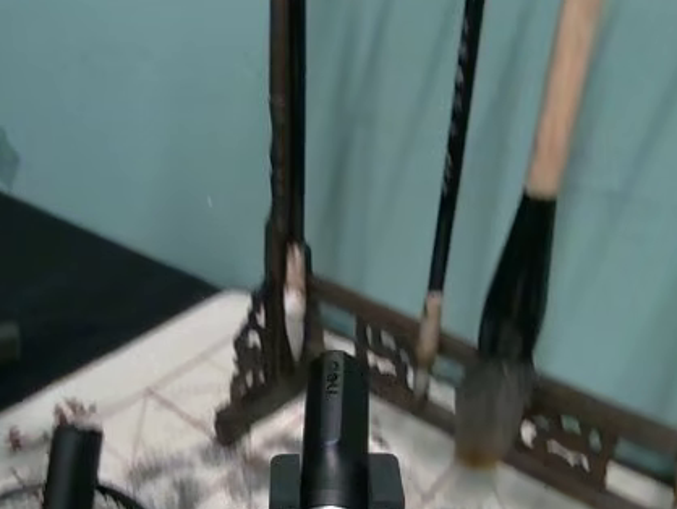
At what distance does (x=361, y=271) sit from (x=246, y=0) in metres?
0.210

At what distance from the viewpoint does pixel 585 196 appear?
36.5 cm

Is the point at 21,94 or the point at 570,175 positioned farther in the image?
the point at 21,94

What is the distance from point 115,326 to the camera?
1.630ft

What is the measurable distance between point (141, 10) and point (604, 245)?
0.386 metres

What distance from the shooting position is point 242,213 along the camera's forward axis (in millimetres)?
527

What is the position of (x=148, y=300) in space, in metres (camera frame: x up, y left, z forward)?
(-0.039, 0.161, 0.531)

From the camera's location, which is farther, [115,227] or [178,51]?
[115,227]

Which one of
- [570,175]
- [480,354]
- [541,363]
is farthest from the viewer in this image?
[541,363]

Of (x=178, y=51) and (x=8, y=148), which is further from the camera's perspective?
(x=8, y=148)

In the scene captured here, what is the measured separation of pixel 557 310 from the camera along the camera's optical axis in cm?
40.0

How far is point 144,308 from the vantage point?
1.708 feet

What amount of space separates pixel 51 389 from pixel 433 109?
0.315 meters

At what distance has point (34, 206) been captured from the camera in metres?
0.693

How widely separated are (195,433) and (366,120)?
0.760 ft

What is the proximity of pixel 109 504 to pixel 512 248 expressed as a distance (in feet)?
0.604

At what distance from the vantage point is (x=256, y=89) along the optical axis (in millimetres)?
472

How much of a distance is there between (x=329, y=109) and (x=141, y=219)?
9.96 inches

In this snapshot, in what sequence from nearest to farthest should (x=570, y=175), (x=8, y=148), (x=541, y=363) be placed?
(x=570, y=175) → (x=541, y=363) → (x=8, y=148)

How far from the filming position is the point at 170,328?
49.8 cm

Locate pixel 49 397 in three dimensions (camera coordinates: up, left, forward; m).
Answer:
(-0.097, 0.195, 0.417)

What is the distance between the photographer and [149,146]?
1.833ft

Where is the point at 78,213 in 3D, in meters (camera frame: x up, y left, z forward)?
(0.043, 0.274, 0.658)
